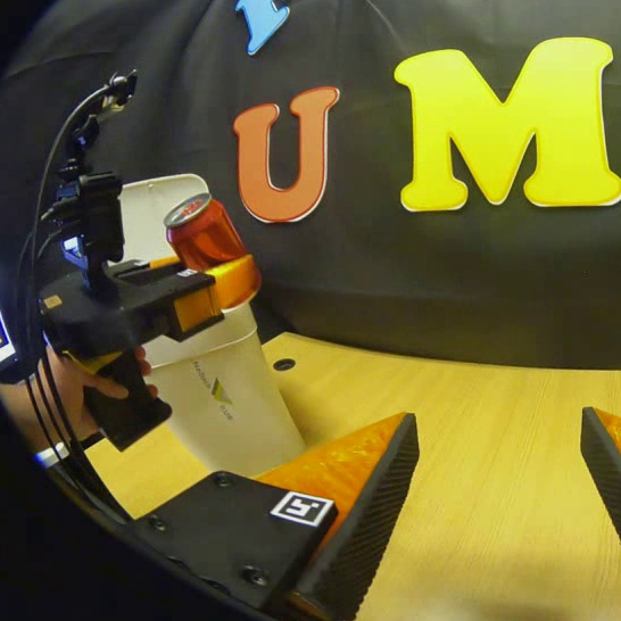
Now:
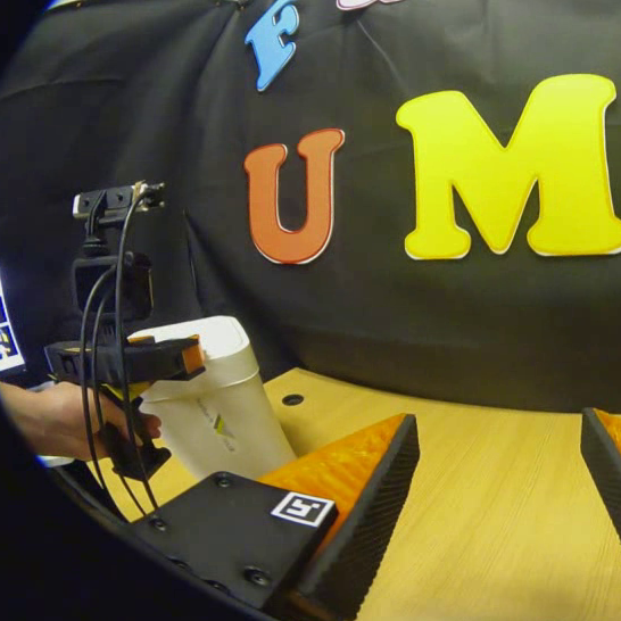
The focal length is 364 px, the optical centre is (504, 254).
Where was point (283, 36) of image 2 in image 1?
[277, 2]
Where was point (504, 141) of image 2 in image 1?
[502, 97]
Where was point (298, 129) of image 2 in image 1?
[291, 88]
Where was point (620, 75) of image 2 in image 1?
[617, 41]
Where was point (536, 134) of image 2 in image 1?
[534, 91]
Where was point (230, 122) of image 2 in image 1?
[219, 86]
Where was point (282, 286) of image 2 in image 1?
[272, 245]
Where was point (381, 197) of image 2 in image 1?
[376, 152]
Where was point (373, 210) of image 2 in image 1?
[368, 166]
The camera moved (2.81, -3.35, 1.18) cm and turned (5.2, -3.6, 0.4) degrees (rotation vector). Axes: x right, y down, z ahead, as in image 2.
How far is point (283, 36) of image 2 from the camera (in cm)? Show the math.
Match in image 1: (277, 2)
Lens distortion: too large to triangulate
Depth: about 63.7 cm
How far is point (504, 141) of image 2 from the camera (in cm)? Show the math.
Match in image 1: (502, 97)
Lens distortion: too large to triangulate
Depth: about 52.6 cm
